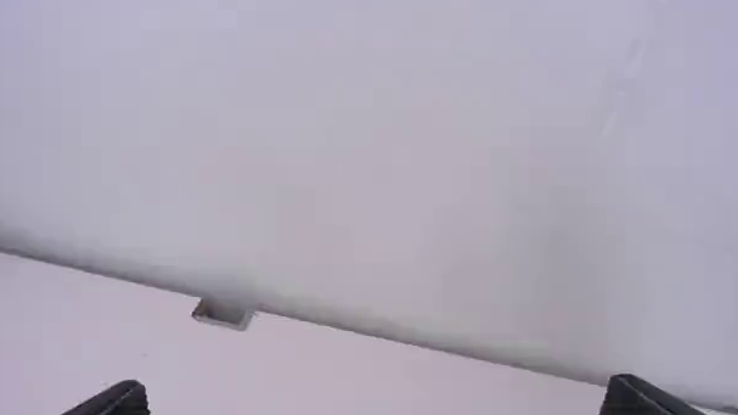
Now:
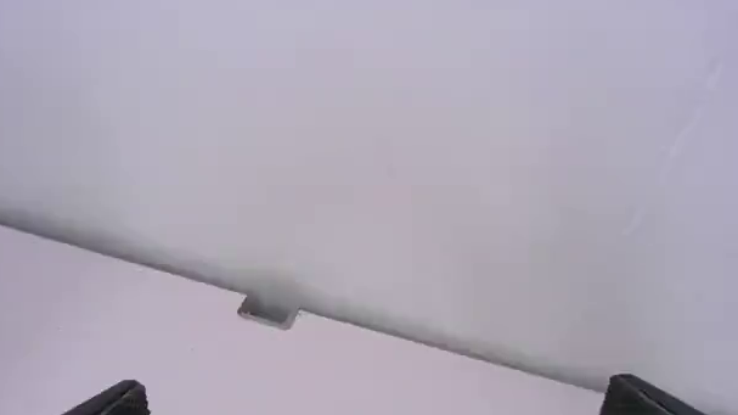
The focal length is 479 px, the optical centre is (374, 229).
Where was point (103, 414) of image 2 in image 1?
on the gripper
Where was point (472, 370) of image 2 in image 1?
[434, 363]
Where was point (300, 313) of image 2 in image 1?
[257, 313]
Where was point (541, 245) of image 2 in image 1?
[495, 232]
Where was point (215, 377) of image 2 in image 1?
[169, 384]
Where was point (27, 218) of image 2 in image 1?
out of view
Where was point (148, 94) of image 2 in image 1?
[84, 92]
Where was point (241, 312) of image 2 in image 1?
[195, 315]
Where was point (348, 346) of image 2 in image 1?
[308, 345]
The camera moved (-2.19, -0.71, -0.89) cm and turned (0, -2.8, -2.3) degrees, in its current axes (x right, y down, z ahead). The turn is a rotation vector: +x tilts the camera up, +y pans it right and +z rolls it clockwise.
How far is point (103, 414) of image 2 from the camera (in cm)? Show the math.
Match in image 1: it moves with the camera, so can't triangulate
Depth by eye ≈ 7.9 cm
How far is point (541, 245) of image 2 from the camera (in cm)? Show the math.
Match in image 1: (495, 232)
Lens distortion: small
Corrected for the turn = (495, 232) rotated by (0, 2.8, 2.3) degrees = (520, 237)
Parallax in x = 520 - 541 = -21 px
Pixels from centre = 520 - 374 = 146 px
Depth = (focal length · move right - pixels from centre · move ahead) / parallax = (479 · (-2.19) - 146 · (-0.89)) / (-21) = (-1049.01 - (-129.94)) / (-21) = -919.07 / (-21) = 43.8 cm
